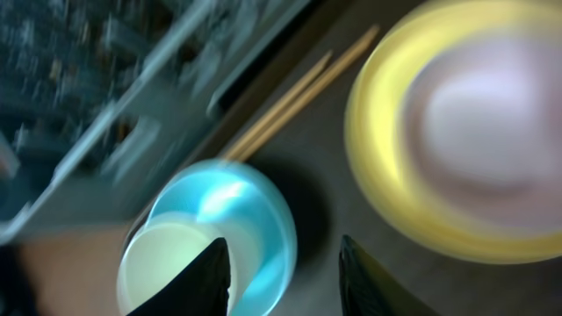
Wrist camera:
The depth of the yellow plate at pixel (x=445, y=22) is 21.1 centimeters.
Projected onto the approach axis, the distance from the fingertips to the blue bowl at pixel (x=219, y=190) comes to 12.1 centimeters.
Compared with the fingertips, the blue bowl sits off to the side by 4.7 centimeters left.
To reach the yellow plate, the hand has to go right.
